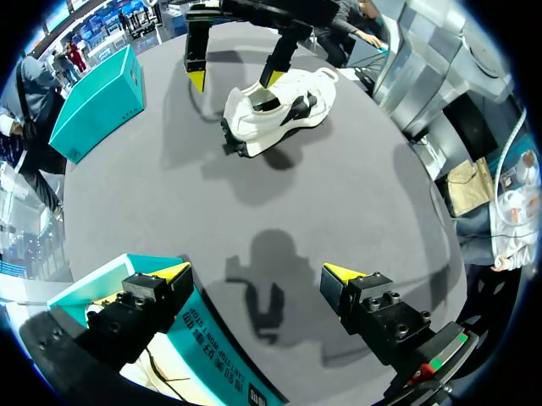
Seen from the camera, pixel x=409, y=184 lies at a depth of 327mm.
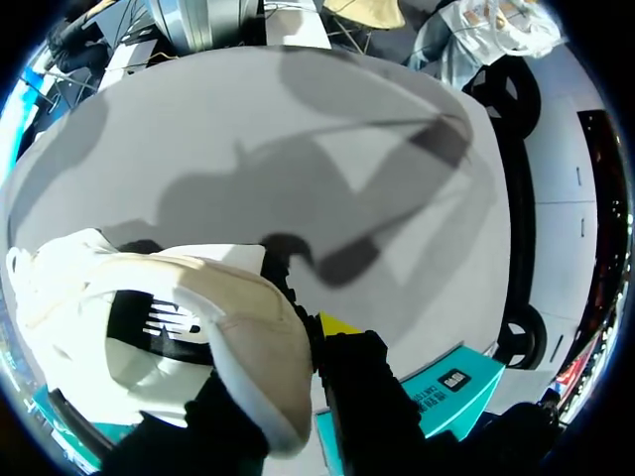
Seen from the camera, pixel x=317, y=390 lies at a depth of 263mm.
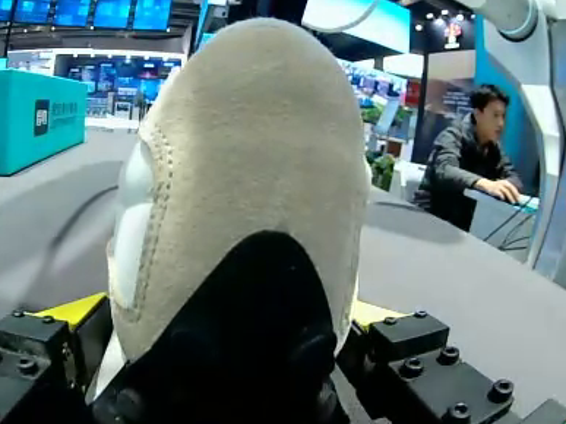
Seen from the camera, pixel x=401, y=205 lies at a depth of 479mm.
